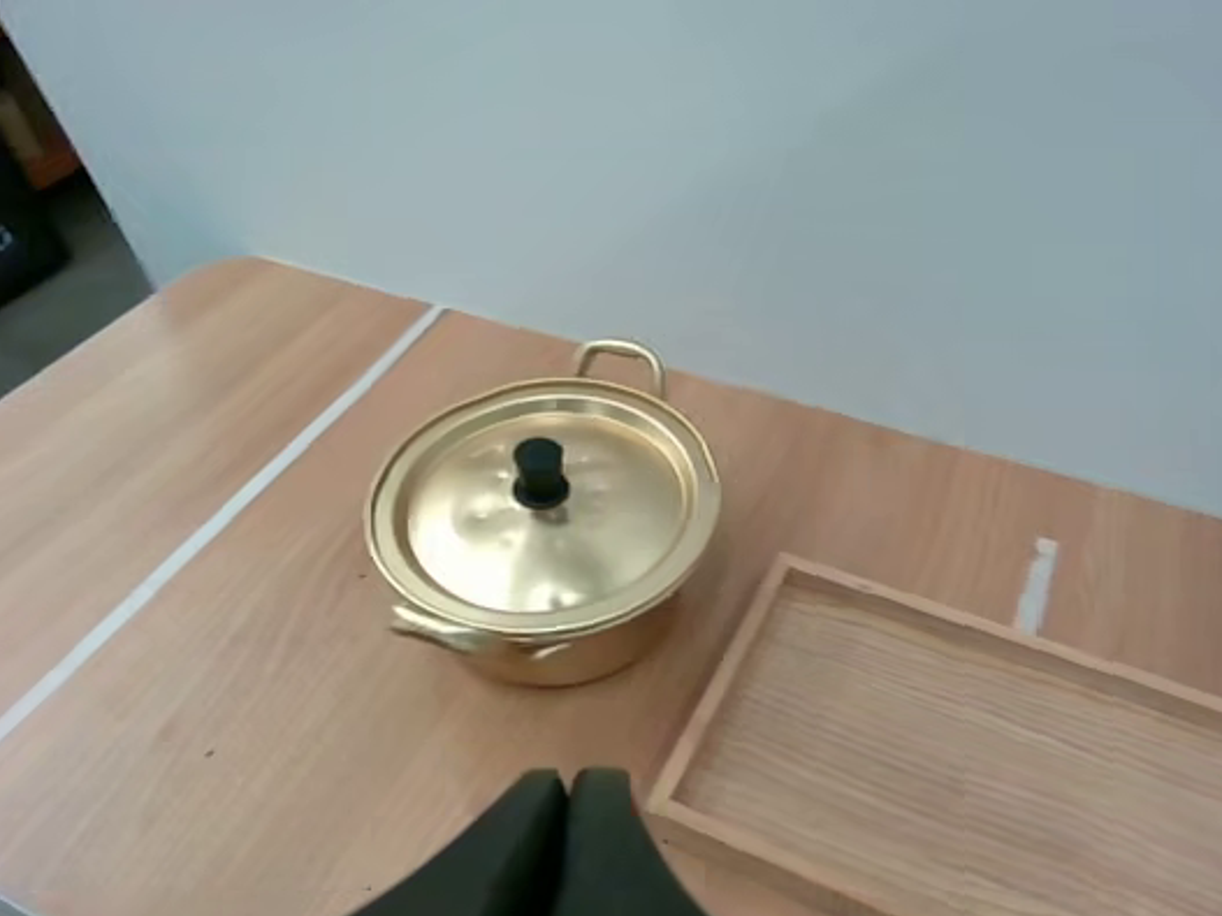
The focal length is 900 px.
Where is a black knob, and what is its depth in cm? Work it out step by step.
Location: (541, 471)
Edge pixels: (541, 437), (541, 511)
Span in the image = 511 - 437 = 74 px
Physical span ≈ 3.4 cm
Distance = focal length * physical span / span in the image = 900 * 3.4 / 74 = 41.4 cm
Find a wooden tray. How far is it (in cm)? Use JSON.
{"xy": [998, 817], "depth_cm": 38.7}
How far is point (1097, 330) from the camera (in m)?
0.465
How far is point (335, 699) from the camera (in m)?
0.442
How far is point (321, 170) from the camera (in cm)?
61.6
